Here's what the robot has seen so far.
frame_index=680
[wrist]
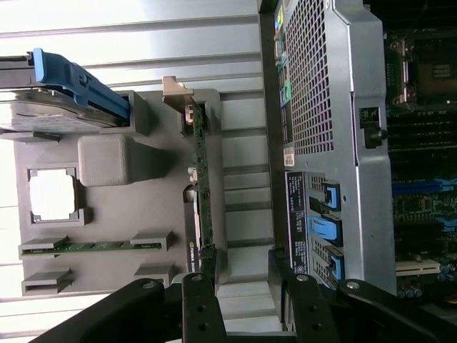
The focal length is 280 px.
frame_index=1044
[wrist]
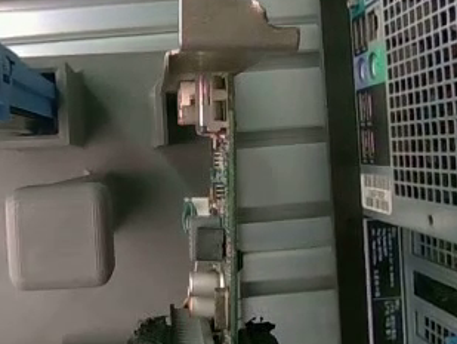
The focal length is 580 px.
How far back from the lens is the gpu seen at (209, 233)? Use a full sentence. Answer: The gpu seen at (209, 233) lies at roughly 151 mm from the camera.
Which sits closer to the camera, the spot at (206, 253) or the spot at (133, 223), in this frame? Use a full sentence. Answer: Between the spot at (206, 253) and the spot at (133, 223), the one more in the foreground is the spot at (206, 253).
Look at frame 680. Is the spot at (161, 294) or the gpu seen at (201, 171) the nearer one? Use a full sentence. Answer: Weighing the spot at (161, 294) against the gpu seen at (201, 171) for camera distance, the nearer is the spot at (161, 294).
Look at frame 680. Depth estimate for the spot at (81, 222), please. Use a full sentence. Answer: From the lens, the spot at (81, 222) is about 285 mm away.
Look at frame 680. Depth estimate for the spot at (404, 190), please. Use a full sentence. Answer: By my estimate, the spot at (404, 190) is 284 mm from the camera.
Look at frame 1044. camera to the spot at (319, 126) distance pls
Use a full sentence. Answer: The spot at (319, 126) is at a depth of 315 mm.
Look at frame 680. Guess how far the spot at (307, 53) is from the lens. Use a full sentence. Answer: The depth of the spot at (307, 53) is 193 mm.
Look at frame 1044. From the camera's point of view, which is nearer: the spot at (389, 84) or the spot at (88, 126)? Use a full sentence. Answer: Between the spot at (88, 126) and the spot at (389, 84), the nearer to the camera turns out to be the spot at (389, 84).
